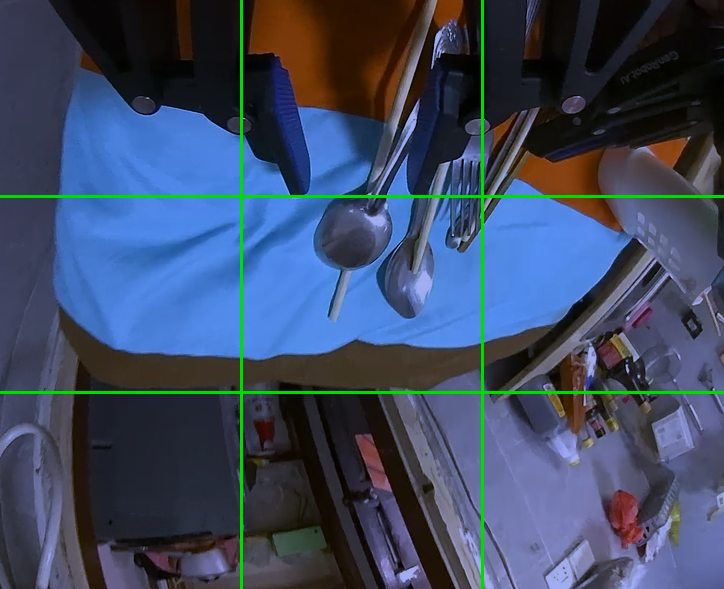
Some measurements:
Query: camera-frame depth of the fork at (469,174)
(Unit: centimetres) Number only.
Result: 17.2
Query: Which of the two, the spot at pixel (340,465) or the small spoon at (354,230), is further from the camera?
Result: spot at pixel (340,465)
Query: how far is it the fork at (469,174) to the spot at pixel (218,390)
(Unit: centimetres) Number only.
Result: 95.0
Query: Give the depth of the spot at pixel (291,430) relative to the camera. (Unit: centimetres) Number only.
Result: 177.8
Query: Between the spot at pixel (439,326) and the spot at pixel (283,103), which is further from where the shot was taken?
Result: spot at pixel (439,326)
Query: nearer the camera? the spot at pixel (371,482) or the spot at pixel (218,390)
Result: spot at pixel (218,390)
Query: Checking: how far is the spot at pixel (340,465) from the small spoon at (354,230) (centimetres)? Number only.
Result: 124.0
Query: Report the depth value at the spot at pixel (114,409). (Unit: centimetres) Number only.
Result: 72.5
